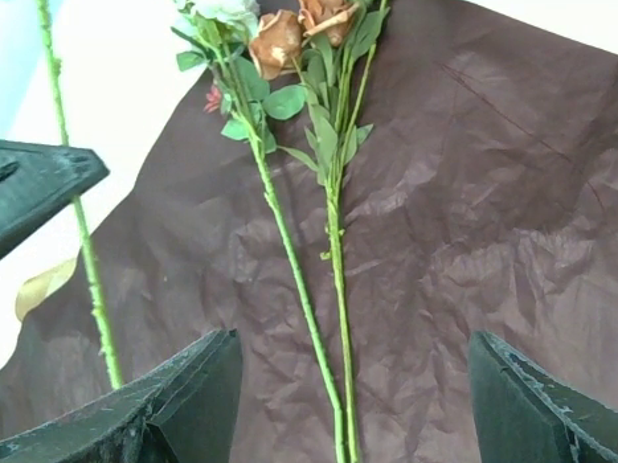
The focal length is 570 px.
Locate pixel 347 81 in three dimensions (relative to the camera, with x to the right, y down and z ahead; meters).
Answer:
(0.030, -0.114, 0.440)

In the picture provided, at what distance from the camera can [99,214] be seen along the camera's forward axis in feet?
1.918

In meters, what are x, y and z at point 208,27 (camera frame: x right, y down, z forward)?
(-0.084, -0.174, 0.509)

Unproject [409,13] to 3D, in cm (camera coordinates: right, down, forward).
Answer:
(7.7, -16.4, 43.6)

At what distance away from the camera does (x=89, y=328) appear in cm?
51.7

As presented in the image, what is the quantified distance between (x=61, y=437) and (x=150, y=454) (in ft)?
0.042

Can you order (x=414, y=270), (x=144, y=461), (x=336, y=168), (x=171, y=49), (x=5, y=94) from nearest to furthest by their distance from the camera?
(x=144, y=461) → (x=414, y=270) → (x=336, y=168) → (x=171, y=49) → (x=5, y=94)

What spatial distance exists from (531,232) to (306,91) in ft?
0.694

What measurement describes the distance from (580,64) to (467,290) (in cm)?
16.0

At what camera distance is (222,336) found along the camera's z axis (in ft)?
0.438

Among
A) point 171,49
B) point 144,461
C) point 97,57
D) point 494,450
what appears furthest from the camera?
point 97,57

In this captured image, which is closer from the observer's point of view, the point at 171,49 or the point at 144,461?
the point at 144,461

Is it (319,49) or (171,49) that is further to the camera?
(171,49)

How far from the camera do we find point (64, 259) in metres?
0.596

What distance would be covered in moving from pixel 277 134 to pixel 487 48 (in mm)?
179

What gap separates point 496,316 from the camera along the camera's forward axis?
32.6 centimetres

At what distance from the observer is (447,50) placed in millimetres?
406

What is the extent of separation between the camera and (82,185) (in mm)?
281

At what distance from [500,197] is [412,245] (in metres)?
0.065

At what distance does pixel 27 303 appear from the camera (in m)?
0.579

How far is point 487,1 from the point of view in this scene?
40.3 centimetres

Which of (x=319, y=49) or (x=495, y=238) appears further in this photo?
(x=319, y=49)

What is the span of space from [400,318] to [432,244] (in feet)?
0.171
